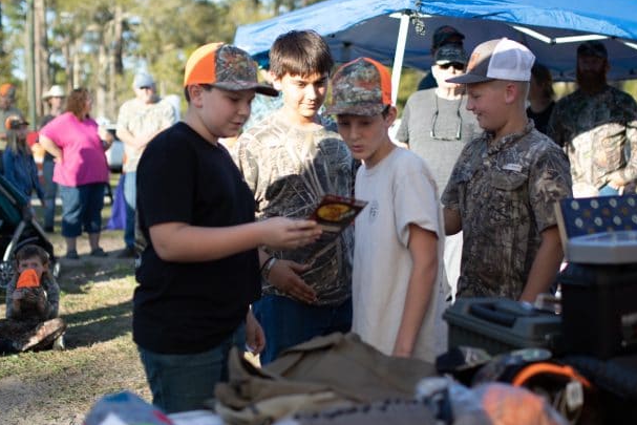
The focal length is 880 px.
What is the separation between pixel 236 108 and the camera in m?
2.71

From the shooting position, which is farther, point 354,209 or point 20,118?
point 20,118

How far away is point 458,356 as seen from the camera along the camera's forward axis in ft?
7.17

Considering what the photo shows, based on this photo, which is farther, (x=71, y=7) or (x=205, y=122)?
(x=71, y=7)

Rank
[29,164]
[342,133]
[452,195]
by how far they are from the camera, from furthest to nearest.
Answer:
[29,164] → [452,195] → [342,133]

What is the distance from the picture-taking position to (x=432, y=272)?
273cm

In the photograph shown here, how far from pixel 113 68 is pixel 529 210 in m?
46.8

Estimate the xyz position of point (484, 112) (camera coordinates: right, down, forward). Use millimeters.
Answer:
(601, -362, 3198)

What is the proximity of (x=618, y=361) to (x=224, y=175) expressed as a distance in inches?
50.4

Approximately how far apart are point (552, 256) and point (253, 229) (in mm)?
1106

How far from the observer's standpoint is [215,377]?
272 centimetres

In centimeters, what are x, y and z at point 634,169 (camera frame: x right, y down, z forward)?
(253, -34, 706)

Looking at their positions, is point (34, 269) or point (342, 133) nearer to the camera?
point (342, 133)

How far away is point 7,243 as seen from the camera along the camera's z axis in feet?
28.7

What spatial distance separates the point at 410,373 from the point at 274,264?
1302 millimetres

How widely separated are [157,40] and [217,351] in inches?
1771

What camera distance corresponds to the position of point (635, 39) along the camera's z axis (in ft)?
21.1

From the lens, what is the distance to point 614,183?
23.3 feet

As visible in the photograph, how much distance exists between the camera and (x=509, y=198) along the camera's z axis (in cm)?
314

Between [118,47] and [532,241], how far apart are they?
49.5 meters

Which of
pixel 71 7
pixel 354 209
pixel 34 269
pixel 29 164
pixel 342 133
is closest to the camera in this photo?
pixel 354 209

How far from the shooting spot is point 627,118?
7.01 meters

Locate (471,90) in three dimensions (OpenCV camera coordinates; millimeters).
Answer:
(559, -444, 3218)
